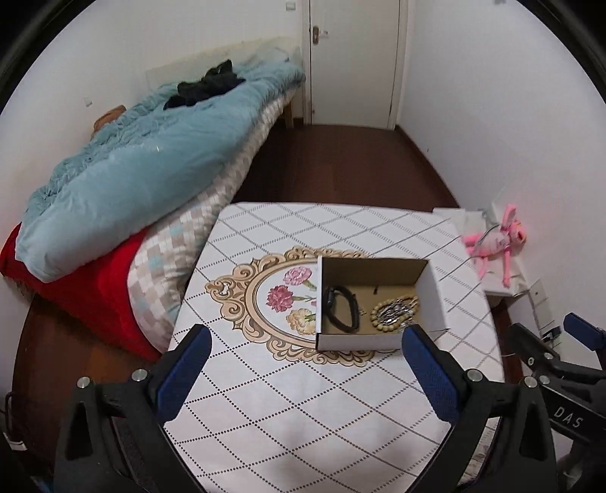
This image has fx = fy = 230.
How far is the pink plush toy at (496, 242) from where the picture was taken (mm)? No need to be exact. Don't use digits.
six hundred seventy-one millimetres
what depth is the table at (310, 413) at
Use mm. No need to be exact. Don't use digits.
two hundred fifty-seven millimetres
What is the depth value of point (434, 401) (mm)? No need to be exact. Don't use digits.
sixty-nine millimetres
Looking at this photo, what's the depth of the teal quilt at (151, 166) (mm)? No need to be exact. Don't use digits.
three hundred eighty-nine millimetres
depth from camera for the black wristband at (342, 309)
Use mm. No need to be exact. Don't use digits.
three hundred fifty-five millimetres
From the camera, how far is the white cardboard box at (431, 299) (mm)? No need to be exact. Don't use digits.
three hundred ten millimetres
